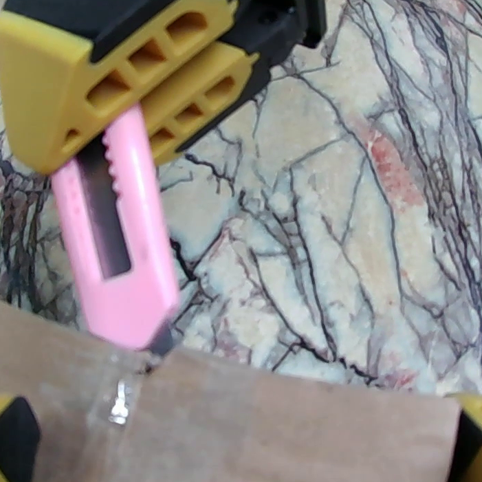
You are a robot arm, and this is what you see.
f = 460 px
From the wrist camera's point of view, how high or low is the pink utility knife at <149, 248> relative to the gripper's aim, in inches? No need to be exact. Positive means down. -1
To grab the express box at <280, 468>, do I steer left or right? right
How far to go forward till I'm level with the pink utility knife at <149, 248>, in inches? No need to be exact. 1
What's the camera's distance to the express box at <280, 468>, in inches? No need to be exact. 3
